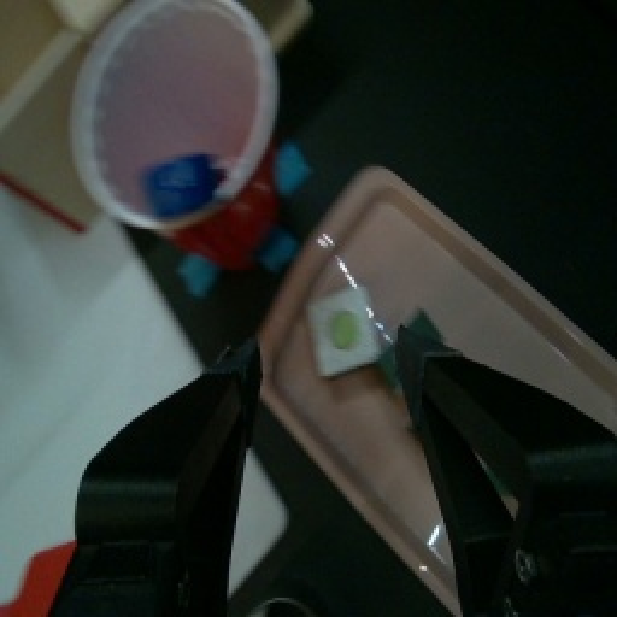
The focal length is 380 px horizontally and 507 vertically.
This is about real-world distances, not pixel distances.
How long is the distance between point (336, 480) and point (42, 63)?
9.81 inches

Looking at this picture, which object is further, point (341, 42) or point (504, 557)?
point (341, 42)

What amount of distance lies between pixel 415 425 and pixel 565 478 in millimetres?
59

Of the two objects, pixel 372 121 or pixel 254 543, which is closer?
pixel 254 543

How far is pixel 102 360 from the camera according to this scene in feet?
0.88

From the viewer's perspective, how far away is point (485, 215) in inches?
10.13

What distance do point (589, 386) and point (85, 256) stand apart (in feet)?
1.16

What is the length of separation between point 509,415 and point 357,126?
0.23 metres

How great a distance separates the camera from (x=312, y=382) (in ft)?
0.82

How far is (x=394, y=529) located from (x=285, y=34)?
27.8 centimetres

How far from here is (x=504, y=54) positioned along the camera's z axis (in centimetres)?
27.8

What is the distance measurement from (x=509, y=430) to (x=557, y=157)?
0.24m

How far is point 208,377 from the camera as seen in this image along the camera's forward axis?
4.33 inches

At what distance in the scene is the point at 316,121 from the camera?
285 mm

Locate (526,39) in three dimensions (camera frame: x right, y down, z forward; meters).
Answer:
(0.161, -0.151, 0.278)

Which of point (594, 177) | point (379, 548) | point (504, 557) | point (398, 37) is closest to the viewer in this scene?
point (504, 557)

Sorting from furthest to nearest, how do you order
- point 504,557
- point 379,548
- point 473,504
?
point 379,548 > point 473,504 > point 504,557

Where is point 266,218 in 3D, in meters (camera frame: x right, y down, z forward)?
(-0.029, -0.044, 0.243)

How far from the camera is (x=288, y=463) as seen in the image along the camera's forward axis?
0.790ft

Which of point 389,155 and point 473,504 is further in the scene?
point 389,155

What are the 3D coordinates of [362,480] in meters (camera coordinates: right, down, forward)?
(0.032, 0.079, 0.233)

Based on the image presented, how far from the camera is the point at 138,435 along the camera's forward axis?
0.272ft

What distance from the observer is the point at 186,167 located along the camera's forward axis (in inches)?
7.39
